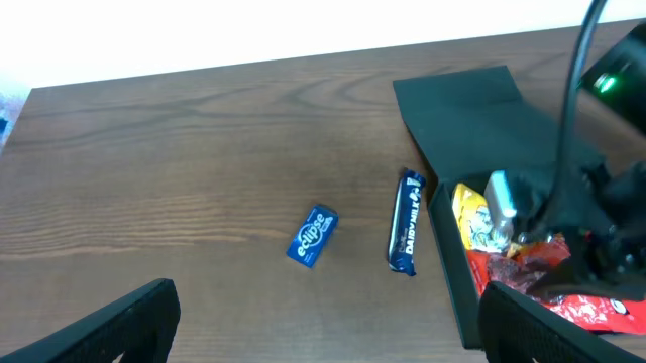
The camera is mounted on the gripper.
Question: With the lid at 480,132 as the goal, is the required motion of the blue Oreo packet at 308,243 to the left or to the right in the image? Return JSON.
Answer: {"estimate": "right"}

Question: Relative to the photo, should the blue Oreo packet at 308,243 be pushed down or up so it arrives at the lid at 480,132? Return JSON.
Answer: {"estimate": "up"}

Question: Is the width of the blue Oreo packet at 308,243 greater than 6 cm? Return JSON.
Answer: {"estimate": false}

